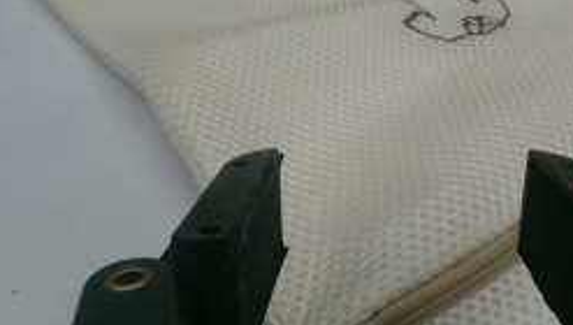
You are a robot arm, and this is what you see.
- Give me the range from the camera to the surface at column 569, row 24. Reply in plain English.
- From where the picture was taken, the surface at column 569, row 24 is about 24.1 centimeters away.
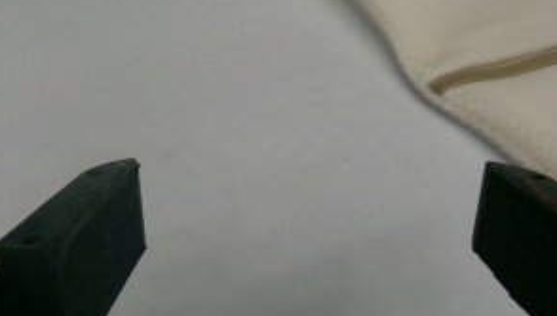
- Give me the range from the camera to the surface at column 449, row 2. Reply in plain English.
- From where the picture was taken, the surface at column 449, row 2 is about 24.9 centimeters away.
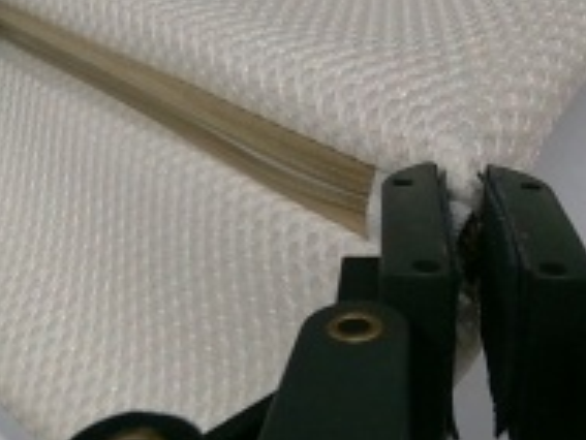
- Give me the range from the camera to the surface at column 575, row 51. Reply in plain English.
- From where the picture was taken, the surface at column 575, row 51 is about 13.0 centimeters away.
